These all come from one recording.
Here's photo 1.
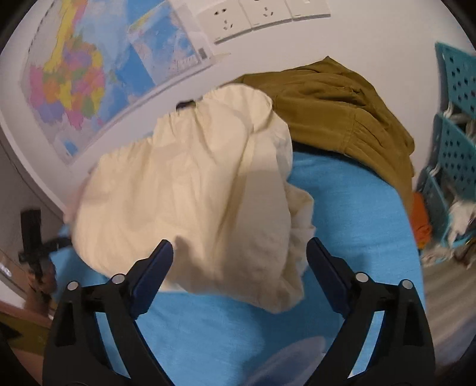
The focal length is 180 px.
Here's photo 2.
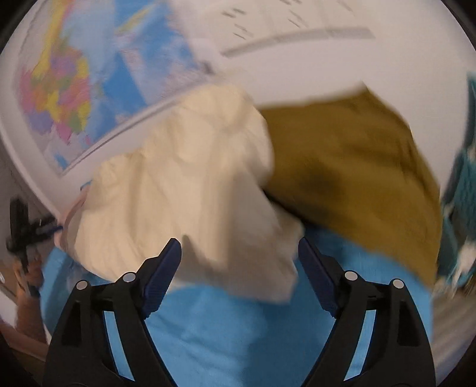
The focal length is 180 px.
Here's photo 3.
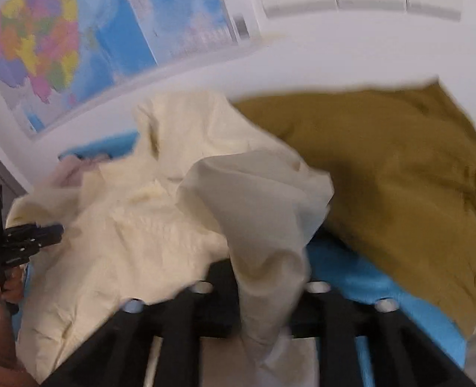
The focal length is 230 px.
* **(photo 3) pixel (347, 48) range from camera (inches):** 7.4
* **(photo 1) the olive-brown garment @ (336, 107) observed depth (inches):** 7.2
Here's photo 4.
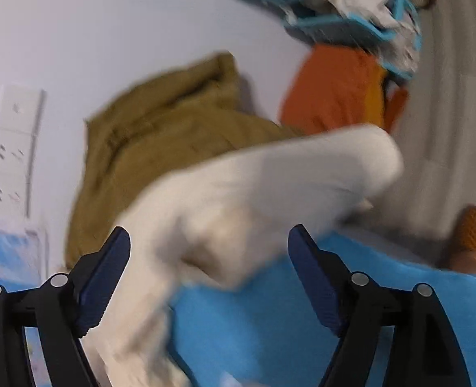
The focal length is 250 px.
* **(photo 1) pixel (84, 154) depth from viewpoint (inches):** 22.4
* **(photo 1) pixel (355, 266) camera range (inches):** 5.1
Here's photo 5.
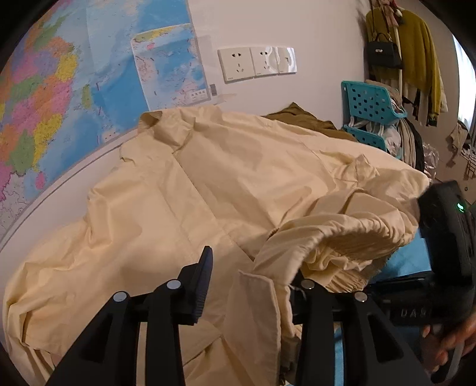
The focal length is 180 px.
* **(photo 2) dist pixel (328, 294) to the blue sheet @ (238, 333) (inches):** 5.2
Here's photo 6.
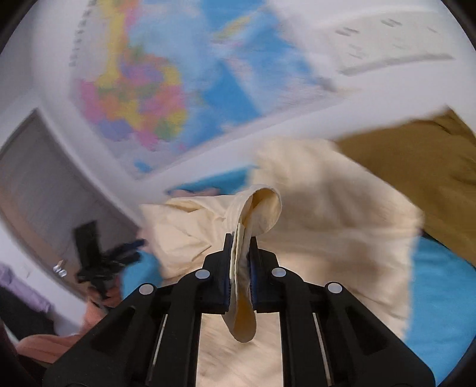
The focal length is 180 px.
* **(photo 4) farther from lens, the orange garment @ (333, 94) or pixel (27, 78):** orange garment @ (333, 94)
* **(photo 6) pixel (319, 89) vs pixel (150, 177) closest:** pixel (319, 89)
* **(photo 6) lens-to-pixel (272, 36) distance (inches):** 7.6
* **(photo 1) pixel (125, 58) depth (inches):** 11.2
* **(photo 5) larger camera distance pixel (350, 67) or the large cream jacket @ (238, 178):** pixel (350, 67)
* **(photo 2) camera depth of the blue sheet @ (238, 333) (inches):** 5.7
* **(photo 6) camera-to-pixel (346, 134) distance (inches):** 10.8
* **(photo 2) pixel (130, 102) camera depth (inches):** 11.1
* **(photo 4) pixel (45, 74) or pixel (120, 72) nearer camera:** pixel (45, 74)
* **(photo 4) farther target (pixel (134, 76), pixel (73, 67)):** pixel (134, 76)
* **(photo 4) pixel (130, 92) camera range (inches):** 14.4
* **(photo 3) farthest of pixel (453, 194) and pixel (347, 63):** pixel (347, 63)
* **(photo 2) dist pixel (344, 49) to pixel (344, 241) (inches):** 9.5
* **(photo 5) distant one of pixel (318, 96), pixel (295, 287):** pixel (318, 96)
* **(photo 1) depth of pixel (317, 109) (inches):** 7.7
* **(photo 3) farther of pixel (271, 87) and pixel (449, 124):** pixel (271, 87)
